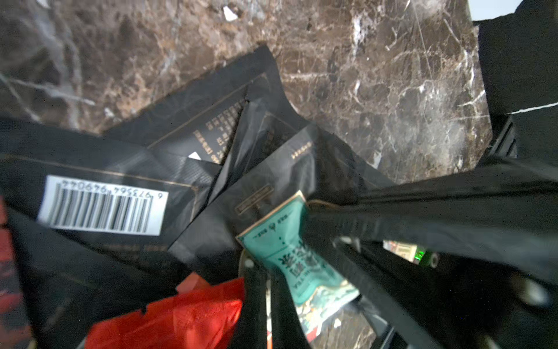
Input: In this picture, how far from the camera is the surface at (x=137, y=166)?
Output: approx. 7.7 centimeters
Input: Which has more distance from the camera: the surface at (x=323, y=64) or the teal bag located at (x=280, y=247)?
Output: the surface at (x=323, y=64)
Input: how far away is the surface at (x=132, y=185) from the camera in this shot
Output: approx. 7.6 centimeters
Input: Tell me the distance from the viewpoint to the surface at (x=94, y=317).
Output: approx. 6.9 centimeters
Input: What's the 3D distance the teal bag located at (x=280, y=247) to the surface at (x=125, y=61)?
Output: approx. 9.6 centimeters
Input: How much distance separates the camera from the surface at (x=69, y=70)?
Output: approx. 6.8 centimeters
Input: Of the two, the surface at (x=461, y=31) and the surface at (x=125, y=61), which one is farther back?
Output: the surface at (x=461, y=31)
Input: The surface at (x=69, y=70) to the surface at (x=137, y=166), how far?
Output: approx. 3.7 centimeters
